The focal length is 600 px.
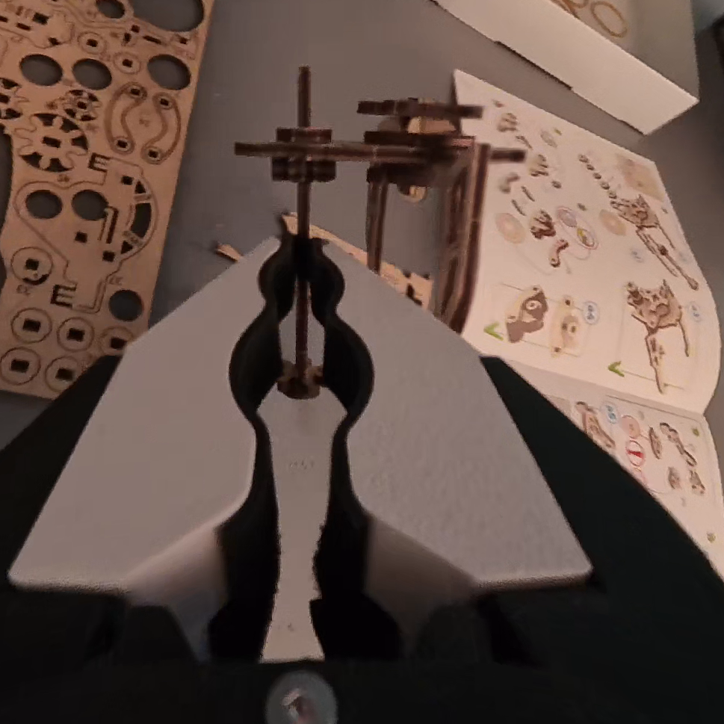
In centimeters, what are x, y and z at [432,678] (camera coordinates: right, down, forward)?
(0.5, 2.7, 5.7)

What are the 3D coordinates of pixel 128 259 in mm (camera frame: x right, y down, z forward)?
(-75, -34, 182)

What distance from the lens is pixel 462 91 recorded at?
28.7 cm

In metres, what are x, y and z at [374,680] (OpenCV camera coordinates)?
(0.000, 0.027, 0.056)

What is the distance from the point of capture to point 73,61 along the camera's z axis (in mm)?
190

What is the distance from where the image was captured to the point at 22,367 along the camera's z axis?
0.523 ft

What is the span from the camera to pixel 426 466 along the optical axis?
0.262 ft

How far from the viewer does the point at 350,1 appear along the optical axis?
0.887 feet

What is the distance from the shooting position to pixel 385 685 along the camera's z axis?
0.184 feet

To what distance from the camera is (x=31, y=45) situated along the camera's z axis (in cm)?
18.3

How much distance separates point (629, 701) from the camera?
0.200 feet

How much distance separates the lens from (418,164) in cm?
12.1
